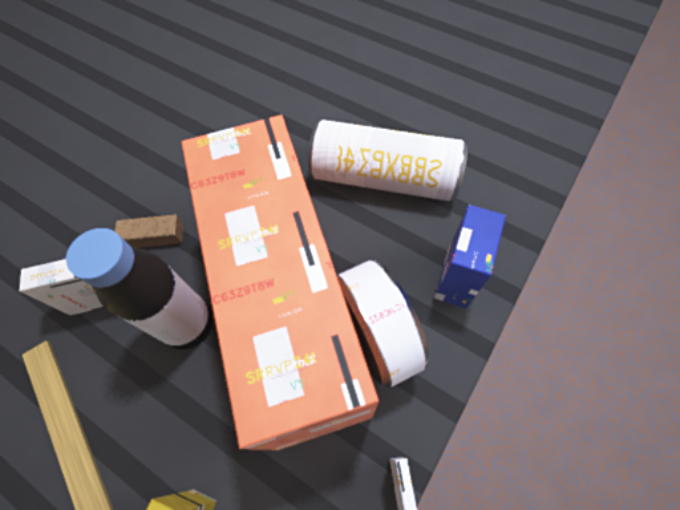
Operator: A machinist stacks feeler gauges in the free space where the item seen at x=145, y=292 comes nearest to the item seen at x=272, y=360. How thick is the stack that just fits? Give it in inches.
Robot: 1 inch.
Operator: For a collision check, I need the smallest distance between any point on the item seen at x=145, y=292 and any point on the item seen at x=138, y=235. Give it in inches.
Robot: 2 inches.
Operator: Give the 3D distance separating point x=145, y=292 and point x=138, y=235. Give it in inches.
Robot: 5 inches.
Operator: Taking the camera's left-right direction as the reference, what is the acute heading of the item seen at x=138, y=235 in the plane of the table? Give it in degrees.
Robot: 5°.
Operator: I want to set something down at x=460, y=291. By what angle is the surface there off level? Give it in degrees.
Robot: 90°.
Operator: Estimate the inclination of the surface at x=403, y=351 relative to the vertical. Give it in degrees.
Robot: 45°.
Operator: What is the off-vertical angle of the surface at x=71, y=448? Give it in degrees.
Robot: 90°.
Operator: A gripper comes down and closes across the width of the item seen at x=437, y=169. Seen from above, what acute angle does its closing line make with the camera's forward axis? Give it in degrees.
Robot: 13°.
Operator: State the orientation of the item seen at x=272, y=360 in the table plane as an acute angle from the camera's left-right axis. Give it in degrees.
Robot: 73°.
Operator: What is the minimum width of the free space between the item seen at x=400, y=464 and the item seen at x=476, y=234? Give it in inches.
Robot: 5 inches.
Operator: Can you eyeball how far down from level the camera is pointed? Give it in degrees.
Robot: 65°.
